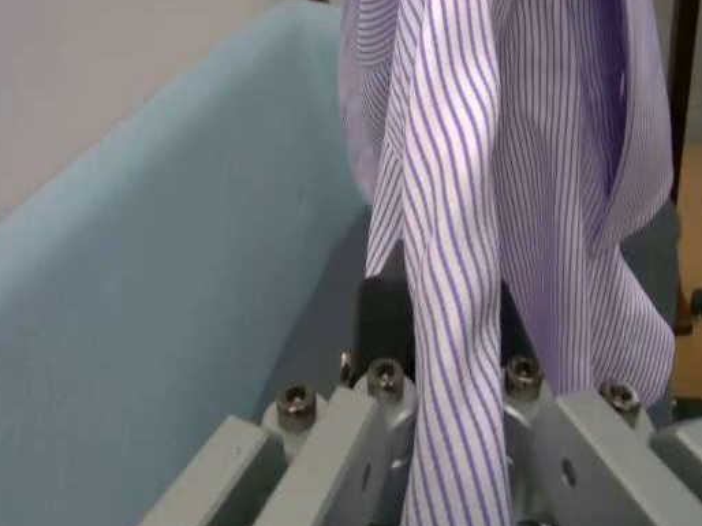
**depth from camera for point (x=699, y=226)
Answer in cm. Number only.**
119.5

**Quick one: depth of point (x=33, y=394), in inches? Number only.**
20.4

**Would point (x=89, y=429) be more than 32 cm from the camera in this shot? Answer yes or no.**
yes

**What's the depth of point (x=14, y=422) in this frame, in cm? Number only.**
50.2

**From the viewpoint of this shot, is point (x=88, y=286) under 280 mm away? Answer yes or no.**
no

